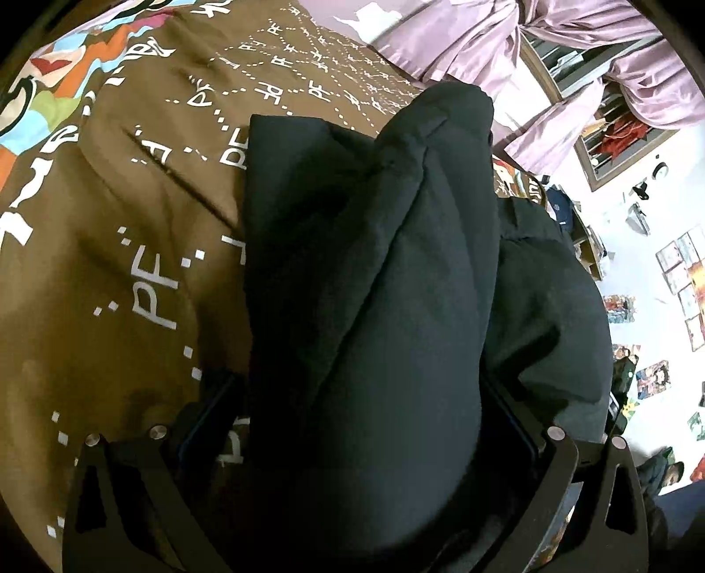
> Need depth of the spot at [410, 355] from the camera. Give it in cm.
7.3 cm
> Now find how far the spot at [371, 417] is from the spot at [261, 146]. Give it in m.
0.157 m
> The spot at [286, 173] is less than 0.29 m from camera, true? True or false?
true
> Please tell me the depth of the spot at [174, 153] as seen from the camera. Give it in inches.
5.1 in
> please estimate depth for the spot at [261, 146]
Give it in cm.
14.0 cm
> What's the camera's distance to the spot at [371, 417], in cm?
6.6 cm
